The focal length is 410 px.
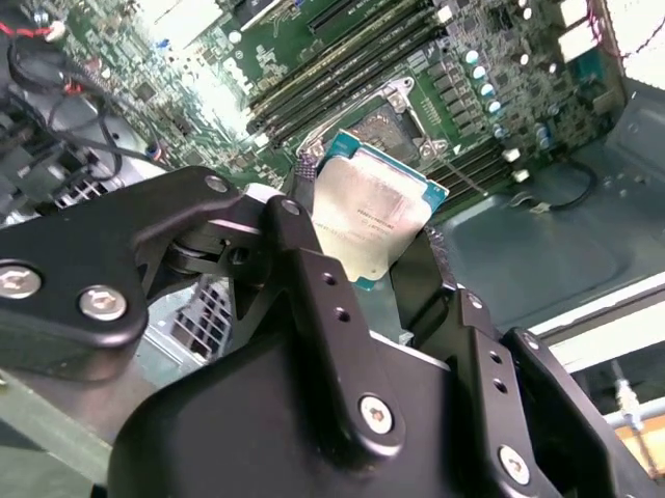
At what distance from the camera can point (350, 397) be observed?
0.205ft

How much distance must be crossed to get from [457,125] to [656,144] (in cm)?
12.4

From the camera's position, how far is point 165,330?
0.330 meters

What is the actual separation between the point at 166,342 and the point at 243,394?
0.298 m

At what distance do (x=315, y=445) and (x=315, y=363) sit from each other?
0.013 m

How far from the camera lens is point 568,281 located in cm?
23.8

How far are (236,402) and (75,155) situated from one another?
0.938 ft

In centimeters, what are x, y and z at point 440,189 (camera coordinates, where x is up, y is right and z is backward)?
(2.0, 3.8, -14.3)

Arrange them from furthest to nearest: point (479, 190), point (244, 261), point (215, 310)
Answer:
point (215, 310) → point (479, 190) → point (244, 261)

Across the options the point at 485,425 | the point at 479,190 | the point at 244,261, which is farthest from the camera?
the point at 479,190

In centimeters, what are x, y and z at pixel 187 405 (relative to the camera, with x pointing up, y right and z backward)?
(-2.2, -2.0, -5.7)

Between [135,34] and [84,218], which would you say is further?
[135,34]

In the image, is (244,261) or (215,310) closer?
(244,261)

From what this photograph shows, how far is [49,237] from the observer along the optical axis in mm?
67

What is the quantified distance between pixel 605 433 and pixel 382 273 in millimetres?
86

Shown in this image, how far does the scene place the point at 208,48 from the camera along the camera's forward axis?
0.283 metres

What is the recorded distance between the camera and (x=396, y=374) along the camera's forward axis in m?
0.083

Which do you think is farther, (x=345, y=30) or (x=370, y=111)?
(x=370, y=111)

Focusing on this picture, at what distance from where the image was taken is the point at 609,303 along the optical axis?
21.4 cm

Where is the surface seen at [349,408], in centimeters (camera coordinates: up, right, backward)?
(-2.4, 0.3, -6.1)

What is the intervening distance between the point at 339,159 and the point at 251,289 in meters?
0.052

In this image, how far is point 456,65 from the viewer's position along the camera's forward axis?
28.7 centimetres

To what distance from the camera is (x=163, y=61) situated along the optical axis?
288mm
